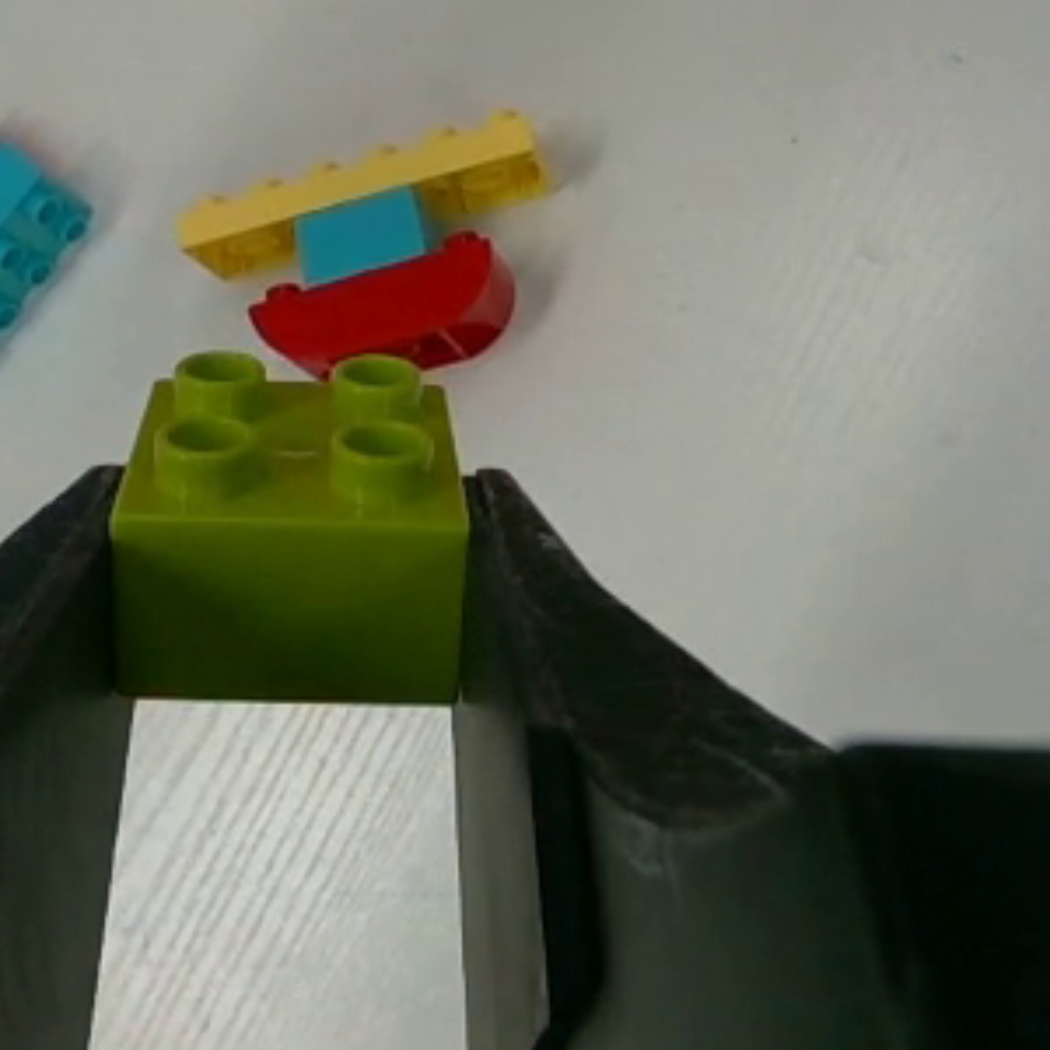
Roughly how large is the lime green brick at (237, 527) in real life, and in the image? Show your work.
Actual size ≈ 3.1 cm
Opposite edges: (113, 524), (467, 533)
Apparent size = √((467 - 113)² + (533 - 524)²) = 354 px
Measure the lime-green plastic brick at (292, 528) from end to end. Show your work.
Actual size ≈ 3.1 cm
Opposite edges: (113, 524), (467, 533)
Apparent size = √((467 - 113)² + (533 - 524)²) = 354 px
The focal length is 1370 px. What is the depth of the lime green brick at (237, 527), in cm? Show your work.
Distance from the camera = focal length × actual size / apparent size = 1370 × 3.1 / 354 = 12.0 cm
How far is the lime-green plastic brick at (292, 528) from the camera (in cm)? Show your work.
Distance from the camera = focal length × actual size / apparent size = 1370 × 3.1 / 354 = 12.0 cm
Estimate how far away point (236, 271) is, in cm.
37.6
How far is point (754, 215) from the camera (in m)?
0.34
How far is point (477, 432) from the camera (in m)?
0.35
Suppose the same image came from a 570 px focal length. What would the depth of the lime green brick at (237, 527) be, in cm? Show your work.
Distance from the camera = focal length × actual size / apparent size = 570 × 3.1 / 354 = 5.0 cm
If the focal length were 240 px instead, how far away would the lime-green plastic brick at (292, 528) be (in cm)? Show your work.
Distance from the camera = focal length × actual size / apparent size = 240 × 3.1 / 354 = 2.1 cm
